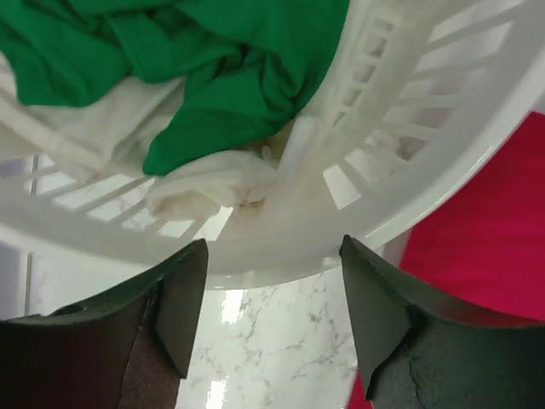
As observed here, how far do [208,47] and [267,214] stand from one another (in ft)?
0.366

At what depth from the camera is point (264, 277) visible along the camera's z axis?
0.157 metres

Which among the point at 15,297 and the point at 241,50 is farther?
the point at 15,297

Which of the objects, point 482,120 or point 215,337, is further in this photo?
point 215,337

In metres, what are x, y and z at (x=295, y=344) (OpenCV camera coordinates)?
(0.019, 0.140, 0.336)

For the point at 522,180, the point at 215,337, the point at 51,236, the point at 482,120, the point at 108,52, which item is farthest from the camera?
the point at 215,337

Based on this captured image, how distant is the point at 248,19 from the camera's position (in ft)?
0.652

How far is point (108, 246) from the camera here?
16.6 centimetres

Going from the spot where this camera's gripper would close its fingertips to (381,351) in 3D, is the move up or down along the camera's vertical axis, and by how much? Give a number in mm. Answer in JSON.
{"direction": "down", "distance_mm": 24}

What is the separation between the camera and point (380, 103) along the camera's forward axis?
0.289m

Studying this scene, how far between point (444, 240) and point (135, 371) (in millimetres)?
294

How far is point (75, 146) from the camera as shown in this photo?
21.2 centimetres

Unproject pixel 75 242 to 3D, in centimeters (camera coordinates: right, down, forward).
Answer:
(-10.1, 1.8, 16.5)

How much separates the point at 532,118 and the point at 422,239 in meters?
0.136

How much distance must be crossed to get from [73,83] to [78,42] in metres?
0.025

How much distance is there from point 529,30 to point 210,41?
167 mm

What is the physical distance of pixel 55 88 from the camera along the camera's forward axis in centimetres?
20.7

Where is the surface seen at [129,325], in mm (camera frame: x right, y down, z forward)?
(-32, 26, 72)

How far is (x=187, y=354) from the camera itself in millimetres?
117

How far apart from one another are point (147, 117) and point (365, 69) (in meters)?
0.182

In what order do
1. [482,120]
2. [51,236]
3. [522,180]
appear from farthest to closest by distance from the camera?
[522,180]
[51,236]
[482,120]

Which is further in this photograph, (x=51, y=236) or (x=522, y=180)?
(x=522, y=180)

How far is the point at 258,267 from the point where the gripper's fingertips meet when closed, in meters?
0.016

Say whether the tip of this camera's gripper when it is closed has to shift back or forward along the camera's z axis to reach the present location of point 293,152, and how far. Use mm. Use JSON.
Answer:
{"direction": "forward", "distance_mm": 54}

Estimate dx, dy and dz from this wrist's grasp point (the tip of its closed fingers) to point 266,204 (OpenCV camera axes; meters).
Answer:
(-0.005, -0.020, 0.068)

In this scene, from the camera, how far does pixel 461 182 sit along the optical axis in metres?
0.139

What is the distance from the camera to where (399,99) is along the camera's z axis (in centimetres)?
28.7
